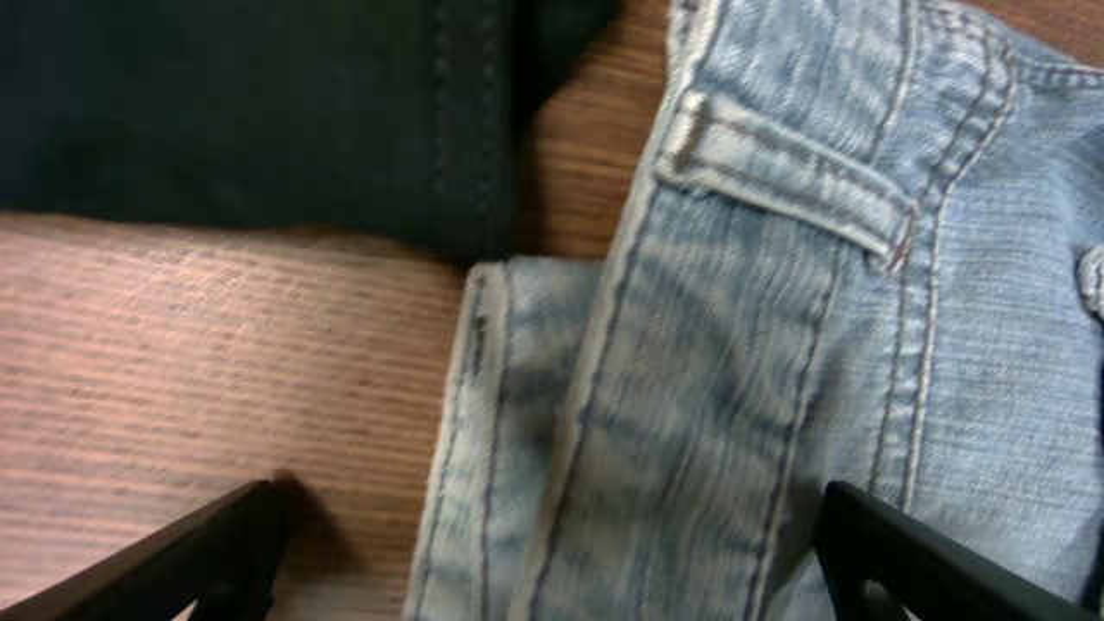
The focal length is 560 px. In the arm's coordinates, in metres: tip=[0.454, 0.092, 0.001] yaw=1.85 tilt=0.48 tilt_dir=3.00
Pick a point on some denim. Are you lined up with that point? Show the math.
Denim: pixel (825, 326)
Spot straight below the gripper: (547, 509)
Offset right in the image ≈ 0.054 m
Offset up in the image ≈ 0.031 m
Image right, in the arm's axes = (cos(yaw), sin(yaw)) = (cos(1.85), sin(1.85)) = (-0.276, 0.961)
Image up, in the arm's axes = (-sin(yaw), cos(yaw)) = (-0.961, -0.276)
Move = offset right · image right + offset up · image up = 0.054 · (-0.276, 0.961) + 0.031 · (-0.961, -0.276) = (-0.045, 0.043) m
Goal = tip + move = (0.454, 0.092) + (-0.045, 0.043) = (0.409, 0.135) m
Length of the move = √((-0.045)² + 0.043²) = 0.062 m
Lined up (within 0.02 m)? 0.062 ≥ 0.02, so no
